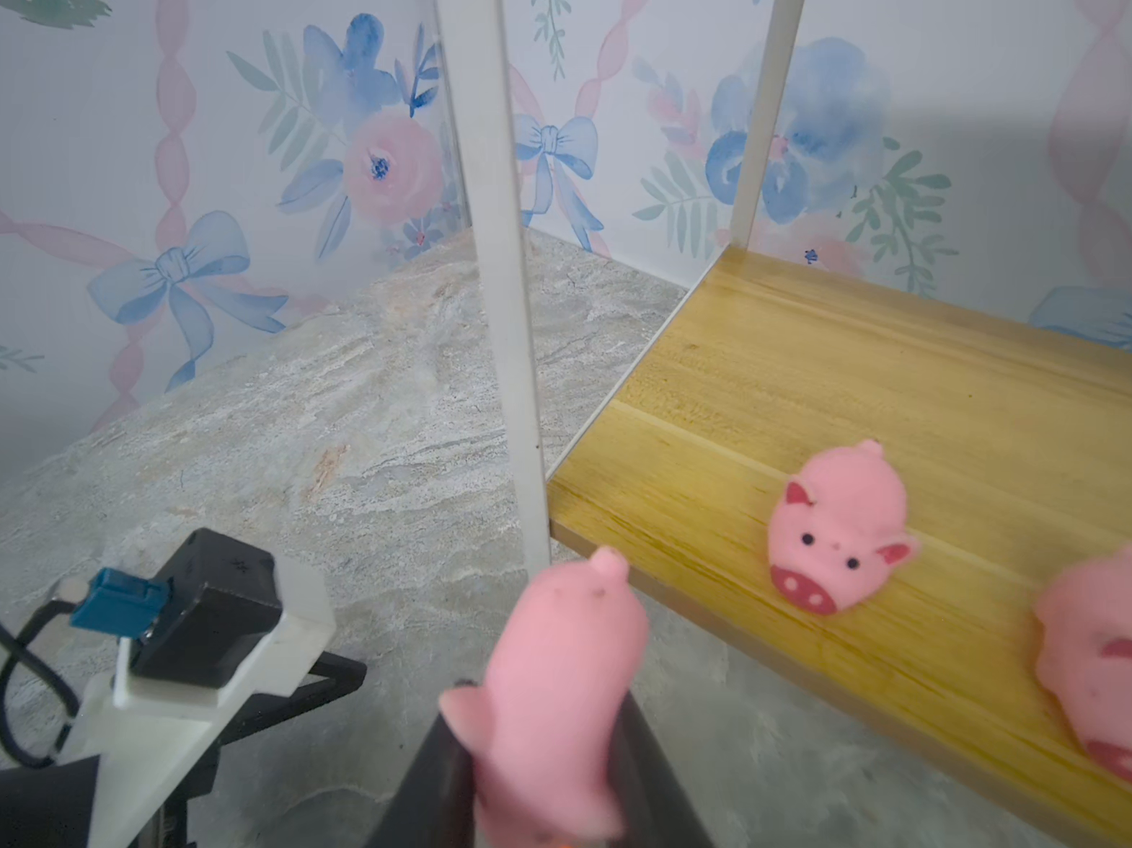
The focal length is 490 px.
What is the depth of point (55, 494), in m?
0.391
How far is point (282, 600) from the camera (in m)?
0.146
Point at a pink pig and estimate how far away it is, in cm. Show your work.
Pixel: (838, 538)
Opposite edges: (769, 562), (905, 494)
Size in the image = sqrt((905 - 769)**2 + (562 - 494)**2) = 152 px
Real size ~ 3.9 cm
Distance from the camera = focal length * real size / size in the image = 490 * 3.9 / 152 = 12.6 cm
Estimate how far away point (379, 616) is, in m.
0.313
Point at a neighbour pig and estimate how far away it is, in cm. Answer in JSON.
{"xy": [536, 722], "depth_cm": 7.7}
